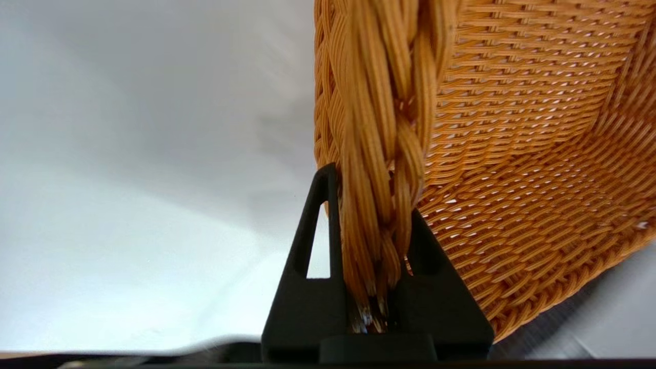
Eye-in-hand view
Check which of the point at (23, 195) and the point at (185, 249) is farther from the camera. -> The point at (185, 249).
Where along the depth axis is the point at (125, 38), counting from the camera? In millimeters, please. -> About 148 mm.
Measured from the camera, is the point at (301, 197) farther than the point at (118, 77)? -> Yes.
